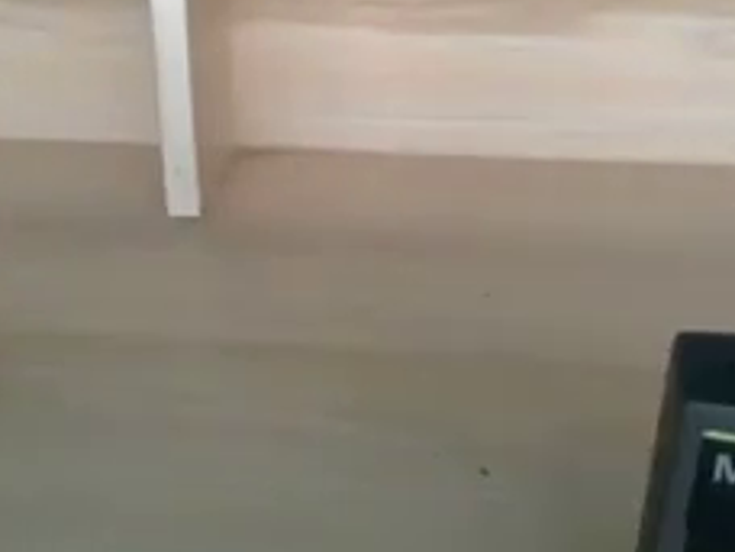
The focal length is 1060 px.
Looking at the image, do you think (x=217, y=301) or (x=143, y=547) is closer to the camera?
(x=143, y=547)

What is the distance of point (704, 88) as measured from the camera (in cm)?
59.9

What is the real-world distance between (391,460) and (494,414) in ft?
0.159

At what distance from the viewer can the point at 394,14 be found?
1.952ft

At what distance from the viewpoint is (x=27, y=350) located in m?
0.449

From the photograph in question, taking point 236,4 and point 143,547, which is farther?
point 236,4

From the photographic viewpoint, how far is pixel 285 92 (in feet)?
2.069

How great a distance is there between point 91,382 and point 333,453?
10.9 cm

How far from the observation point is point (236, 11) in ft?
1.993

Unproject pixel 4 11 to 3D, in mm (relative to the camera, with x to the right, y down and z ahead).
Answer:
(-215, -157, 616)

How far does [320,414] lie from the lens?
412 mm

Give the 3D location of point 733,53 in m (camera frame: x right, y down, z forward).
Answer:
(0.201, -0.122, 0.585)

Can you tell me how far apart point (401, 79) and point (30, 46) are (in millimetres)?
224

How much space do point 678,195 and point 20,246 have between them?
351 millimetres

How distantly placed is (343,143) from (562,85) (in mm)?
135

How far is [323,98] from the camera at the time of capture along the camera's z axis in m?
0.629

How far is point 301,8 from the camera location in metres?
0.601

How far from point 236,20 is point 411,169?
0.438ft

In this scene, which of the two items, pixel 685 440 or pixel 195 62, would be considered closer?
pixel 685 440

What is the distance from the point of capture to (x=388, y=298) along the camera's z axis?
485mm

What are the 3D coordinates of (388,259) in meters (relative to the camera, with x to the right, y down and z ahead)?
(0.010, -0.008, 0.514)
